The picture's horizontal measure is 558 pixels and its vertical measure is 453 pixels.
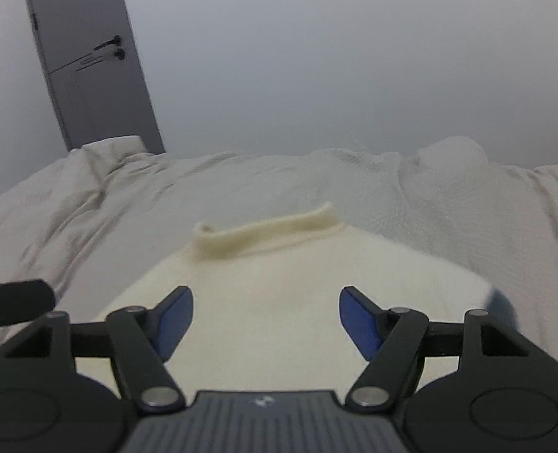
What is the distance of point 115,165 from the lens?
0.903m

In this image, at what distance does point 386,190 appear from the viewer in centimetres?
54.8

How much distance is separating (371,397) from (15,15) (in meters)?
2.442

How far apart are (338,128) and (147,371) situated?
116.6cm

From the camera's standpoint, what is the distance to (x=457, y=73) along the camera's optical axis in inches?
34.08

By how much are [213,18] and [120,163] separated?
2.105 ft

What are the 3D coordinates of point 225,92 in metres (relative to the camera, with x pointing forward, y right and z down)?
(1.276, -0.198, -0.505)

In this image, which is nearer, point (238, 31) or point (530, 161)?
point (530, 161)

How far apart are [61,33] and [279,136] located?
1.427 meters

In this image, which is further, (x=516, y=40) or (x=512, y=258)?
(x=516, y=40)

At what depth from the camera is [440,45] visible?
0.843 m

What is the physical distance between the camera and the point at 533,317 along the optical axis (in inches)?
11.69

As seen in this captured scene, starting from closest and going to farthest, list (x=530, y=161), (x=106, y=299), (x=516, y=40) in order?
(x=106, y=299)
(x=516, y=40)
(x=530, y=161)

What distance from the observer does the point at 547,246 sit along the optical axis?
365 millimetres

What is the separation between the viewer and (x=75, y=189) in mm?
767

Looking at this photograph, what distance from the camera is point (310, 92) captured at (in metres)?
1.123

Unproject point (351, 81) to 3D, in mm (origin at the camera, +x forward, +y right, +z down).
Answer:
(1038, 230, -450)
